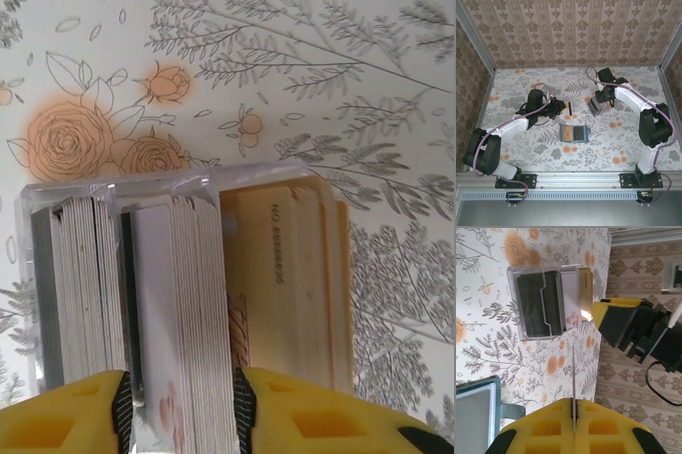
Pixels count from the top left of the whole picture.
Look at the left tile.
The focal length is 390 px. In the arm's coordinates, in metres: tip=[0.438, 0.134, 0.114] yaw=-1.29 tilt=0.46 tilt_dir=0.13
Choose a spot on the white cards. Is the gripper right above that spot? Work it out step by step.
White cards: at (177, 298)
Where the gripper would land: (175, 350)
Offset right in the image ≈ 0.001 m
Offset up in the image ≈ 0.016 m
Image right, in the arm's axes = (cos(yaw), sin(yaw)) = (cos(-1.29), sin(-1.29)) = (0.277, -0.961)
Image up, in the arm's axes = (-sin(yaw), cos(yaw)) = (0.961, 0.277)
Move = offset right × image right + offset up × image up = 0.001 × (0.277, -0.961) + 0.016 × (0.961, 0.277) = (0.016, 0.003) m
Target = tip + move = (0.438, 0.134) + (0.016, 0.003) = (0.454, 0.137) m
Distance to move = √(0.016² + 0.003²) = 0.016 m
Lined up (within 0.02 m)? 0.016 < 0.02, so yes
